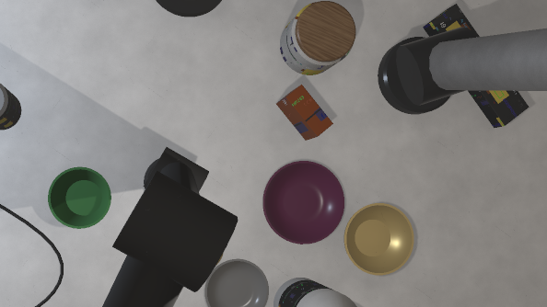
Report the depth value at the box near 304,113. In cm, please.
around 112.7 cm
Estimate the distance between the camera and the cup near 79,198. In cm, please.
around 115.1 cm
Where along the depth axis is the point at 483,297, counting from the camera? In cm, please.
around 124.1 cm
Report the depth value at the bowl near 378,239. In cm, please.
around 121.6 cm
